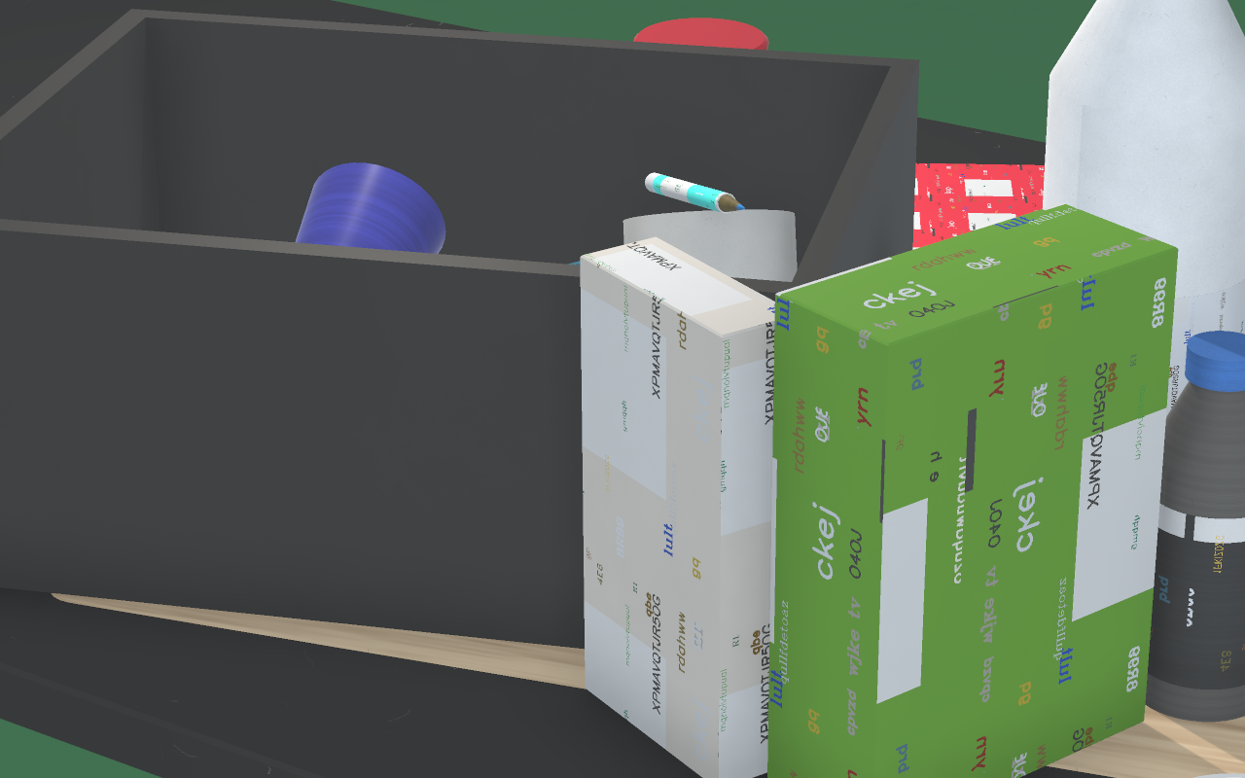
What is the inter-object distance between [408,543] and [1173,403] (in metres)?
0.325

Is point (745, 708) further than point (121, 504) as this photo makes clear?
No

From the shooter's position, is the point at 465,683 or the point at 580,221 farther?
the point at 580,221

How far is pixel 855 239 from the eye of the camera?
1.338 meters

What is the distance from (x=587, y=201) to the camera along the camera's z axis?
156.2cm

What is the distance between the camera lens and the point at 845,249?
51.61 inches

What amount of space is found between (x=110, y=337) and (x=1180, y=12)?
46.0 centimetres

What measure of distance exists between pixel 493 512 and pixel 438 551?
0.032m

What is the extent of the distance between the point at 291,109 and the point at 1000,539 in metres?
0.542

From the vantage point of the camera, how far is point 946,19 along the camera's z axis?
4449 mm

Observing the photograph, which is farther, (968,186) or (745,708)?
(968,186)

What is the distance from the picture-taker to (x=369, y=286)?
1.282 meters

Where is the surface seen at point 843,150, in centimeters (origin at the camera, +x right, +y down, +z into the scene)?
(10.7, -11.6, 152.1)

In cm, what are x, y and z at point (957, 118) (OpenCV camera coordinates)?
(43.4, -35.1, 407.0)

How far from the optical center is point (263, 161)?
159.3cm

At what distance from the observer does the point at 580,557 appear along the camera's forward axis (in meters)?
1.312

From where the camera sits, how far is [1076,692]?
4.059ft

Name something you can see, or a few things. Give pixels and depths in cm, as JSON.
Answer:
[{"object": "pen", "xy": [693, 194], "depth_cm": 146.4}]
